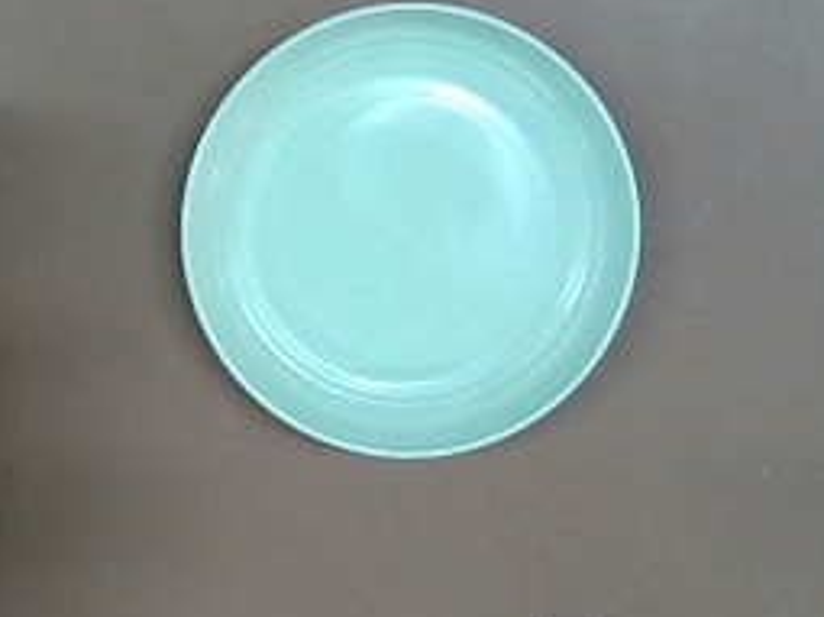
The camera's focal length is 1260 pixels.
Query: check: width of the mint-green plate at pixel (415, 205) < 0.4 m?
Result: Yes.
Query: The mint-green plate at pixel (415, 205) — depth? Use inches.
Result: About 22.0 in.
